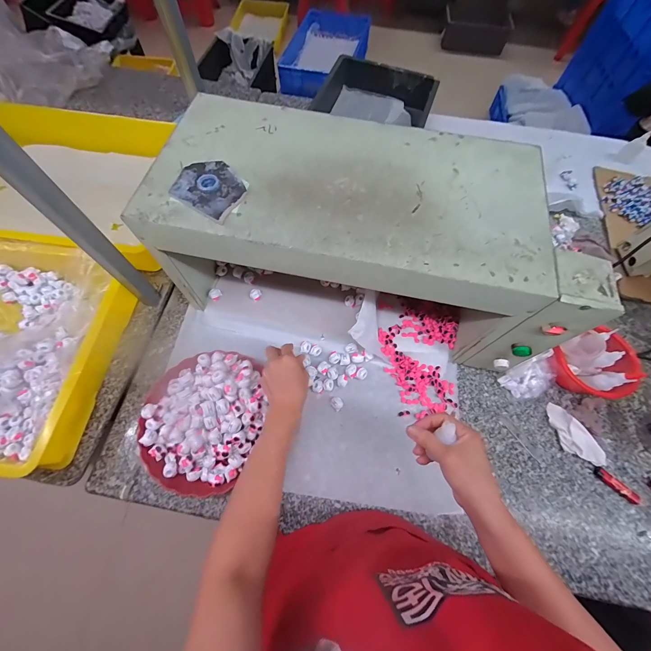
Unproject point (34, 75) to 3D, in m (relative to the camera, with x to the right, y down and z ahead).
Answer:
(-0.831, -0.712, 0.854)

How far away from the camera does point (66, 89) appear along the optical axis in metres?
0.940

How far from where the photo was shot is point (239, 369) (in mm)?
568

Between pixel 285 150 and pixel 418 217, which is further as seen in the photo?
pixel 285 150

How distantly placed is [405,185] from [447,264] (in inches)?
5.85

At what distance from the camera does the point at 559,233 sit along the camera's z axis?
76.8 cm

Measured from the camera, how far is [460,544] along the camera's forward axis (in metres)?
0.512

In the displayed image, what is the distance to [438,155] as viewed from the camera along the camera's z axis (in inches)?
18.80

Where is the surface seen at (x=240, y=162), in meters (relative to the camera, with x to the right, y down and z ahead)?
(-0.132, -0.250, 0.461)

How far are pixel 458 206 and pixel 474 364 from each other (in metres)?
0.349

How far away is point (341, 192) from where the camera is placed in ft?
1.439

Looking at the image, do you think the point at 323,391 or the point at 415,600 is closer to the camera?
the point at 415,600

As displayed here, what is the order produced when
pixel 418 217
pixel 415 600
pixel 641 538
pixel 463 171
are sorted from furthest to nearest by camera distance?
pixel 641 538
pixel 463 171
pixel 418 217
pixel 415 600

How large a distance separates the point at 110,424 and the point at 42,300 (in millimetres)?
316

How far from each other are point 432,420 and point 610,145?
1.157 metres

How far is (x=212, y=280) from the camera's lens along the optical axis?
683mm

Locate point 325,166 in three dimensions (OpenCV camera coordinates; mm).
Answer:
(0, -241, 454)

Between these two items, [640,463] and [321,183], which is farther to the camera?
[640,463]

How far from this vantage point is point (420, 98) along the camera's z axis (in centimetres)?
95.0

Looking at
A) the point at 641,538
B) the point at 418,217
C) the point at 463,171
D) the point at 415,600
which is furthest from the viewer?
the point at 641,538

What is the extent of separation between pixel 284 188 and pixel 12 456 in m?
0.634

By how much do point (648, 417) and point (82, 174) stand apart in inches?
54.72

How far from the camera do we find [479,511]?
0.328 metres
